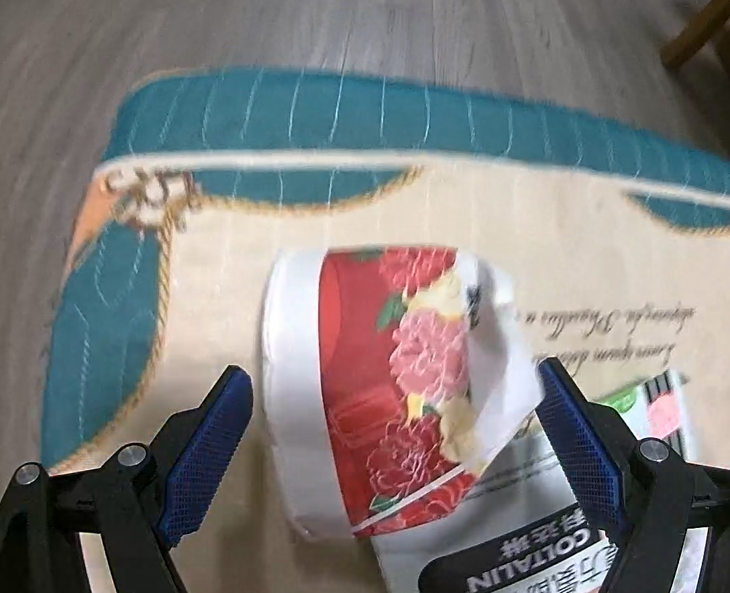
Query: Tell me how far into the scene the spot at <267, 504> sits, measured from the camera.
Result: 12.8 centimeters.
Query: how about the spot at <706, 272>, is it farther than 30 centimeters from the camera
Answer yes or no.
Result: No.
Query: what is distance between the spot at <298, 224> and the spot at <619, 182>
Result: 14.9 centimeters.
Query: How much distance separates the camera from the spot at <619, 182>?
Result: 16.4 centimeters.
